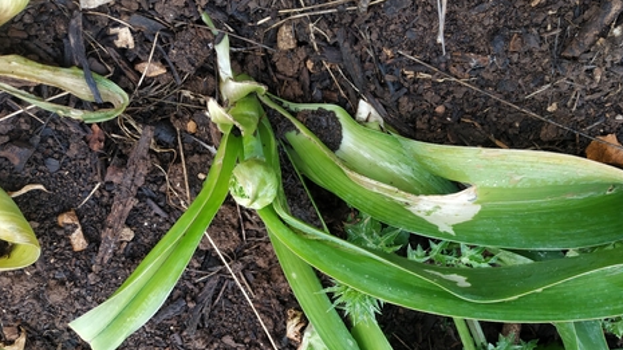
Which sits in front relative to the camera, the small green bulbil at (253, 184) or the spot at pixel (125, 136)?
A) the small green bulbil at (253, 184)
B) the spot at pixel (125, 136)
A
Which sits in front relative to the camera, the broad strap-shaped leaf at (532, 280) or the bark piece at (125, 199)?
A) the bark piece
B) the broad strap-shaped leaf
B
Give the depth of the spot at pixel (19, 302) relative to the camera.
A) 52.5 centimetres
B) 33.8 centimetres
A
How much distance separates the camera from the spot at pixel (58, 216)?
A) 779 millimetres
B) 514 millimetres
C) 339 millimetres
B
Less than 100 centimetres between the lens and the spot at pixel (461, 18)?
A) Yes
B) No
A
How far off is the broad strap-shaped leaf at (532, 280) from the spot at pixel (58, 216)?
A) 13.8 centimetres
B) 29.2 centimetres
B
